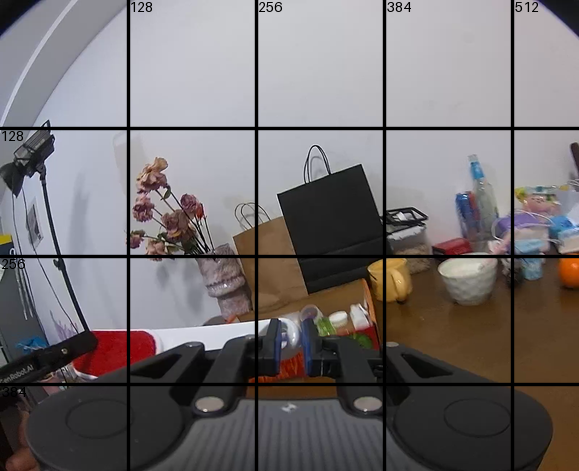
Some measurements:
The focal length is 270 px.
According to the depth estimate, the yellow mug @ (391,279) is 56 cm from the camera.
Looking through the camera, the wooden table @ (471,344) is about 32 cm away.
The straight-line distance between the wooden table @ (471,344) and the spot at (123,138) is 138 cm.
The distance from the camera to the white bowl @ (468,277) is 38 cm.
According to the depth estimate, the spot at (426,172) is 69 cm from the camera.
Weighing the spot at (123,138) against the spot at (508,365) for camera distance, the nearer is the spot at (508,365).
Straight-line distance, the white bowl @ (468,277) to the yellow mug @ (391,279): 20 cm.
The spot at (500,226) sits 49 cm from the camera.
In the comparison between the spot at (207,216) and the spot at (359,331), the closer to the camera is the spot at (359,331).
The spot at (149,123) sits 90 cm from the camera.
